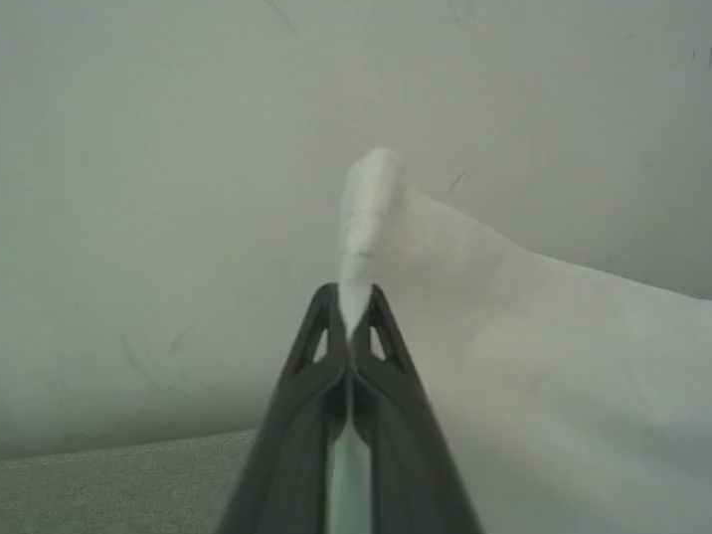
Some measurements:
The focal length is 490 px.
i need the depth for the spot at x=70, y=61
approximately 245 mm
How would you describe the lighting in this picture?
The lighting is dim and flat, with a slightly greenish tint.
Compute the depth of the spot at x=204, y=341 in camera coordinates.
approximately 387 mm
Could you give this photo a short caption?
Gripper lifting a white cloth
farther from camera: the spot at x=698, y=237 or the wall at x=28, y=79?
the spot at x=698, y=237
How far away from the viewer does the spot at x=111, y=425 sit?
approximately 425 mm
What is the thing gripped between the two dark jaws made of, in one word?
Cloth
